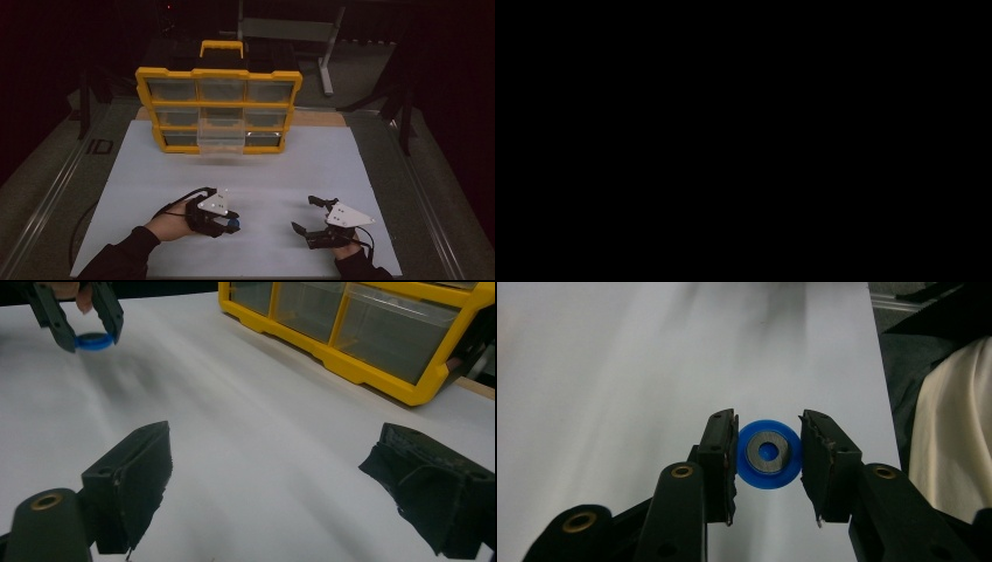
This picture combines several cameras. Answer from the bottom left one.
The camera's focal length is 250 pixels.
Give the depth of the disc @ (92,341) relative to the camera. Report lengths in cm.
Roughly 17.8 centimeters
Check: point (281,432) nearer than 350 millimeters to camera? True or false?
True
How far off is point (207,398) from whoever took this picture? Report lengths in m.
Roughly 0.270 meters
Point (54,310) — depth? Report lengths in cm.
Roughly 16.7 centimeters
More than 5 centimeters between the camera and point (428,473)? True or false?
True
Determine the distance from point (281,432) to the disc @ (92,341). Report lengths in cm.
Roughly 16.6 centimeters
